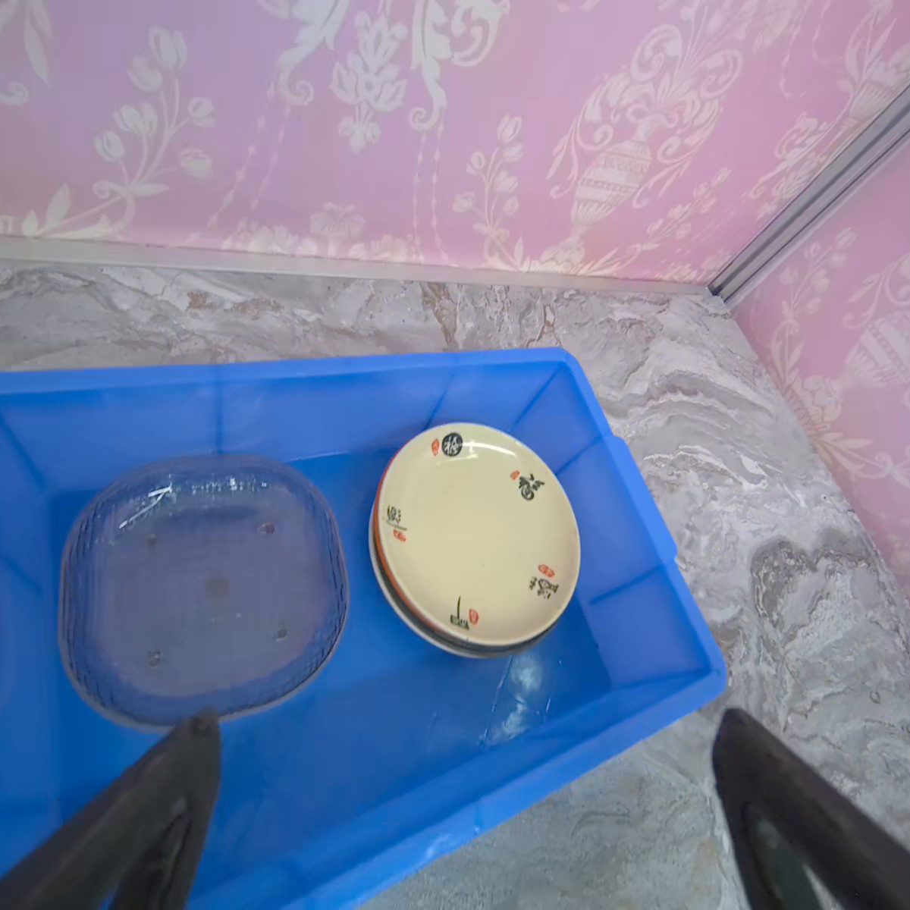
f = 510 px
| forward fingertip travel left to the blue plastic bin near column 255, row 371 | 21.0 cm |
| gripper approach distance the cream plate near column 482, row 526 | 24.5 cm |
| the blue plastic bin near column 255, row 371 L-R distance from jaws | left: 11.8 cm |
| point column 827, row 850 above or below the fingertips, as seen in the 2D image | below |
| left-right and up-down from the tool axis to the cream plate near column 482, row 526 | right: 1.1 cm / down: 12.8 cm |
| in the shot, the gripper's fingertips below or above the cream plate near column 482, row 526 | below |
